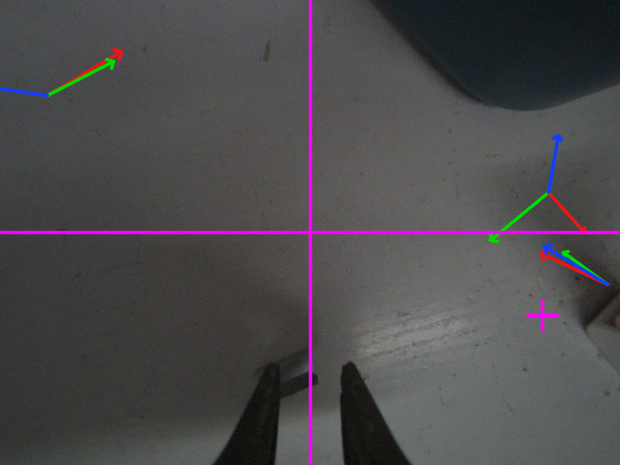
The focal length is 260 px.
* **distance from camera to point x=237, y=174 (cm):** 11
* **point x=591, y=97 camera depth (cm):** 12
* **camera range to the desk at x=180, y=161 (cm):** 11
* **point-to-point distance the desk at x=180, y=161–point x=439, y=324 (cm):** 13
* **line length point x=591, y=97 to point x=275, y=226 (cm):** 15
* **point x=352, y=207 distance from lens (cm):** 11
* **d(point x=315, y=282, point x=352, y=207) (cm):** 3
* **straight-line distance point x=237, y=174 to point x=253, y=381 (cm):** 8
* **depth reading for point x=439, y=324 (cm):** 12
